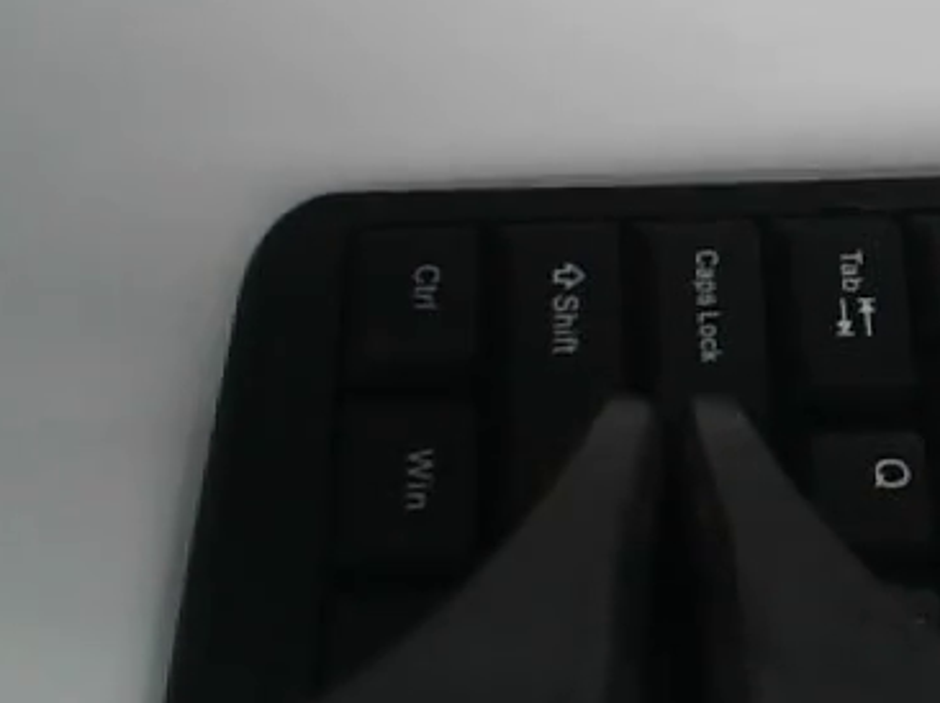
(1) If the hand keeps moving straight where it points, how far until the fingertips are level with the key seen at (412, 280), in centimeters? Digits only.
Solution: 5
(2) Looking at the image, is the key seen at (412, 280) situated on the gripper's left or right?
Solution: left
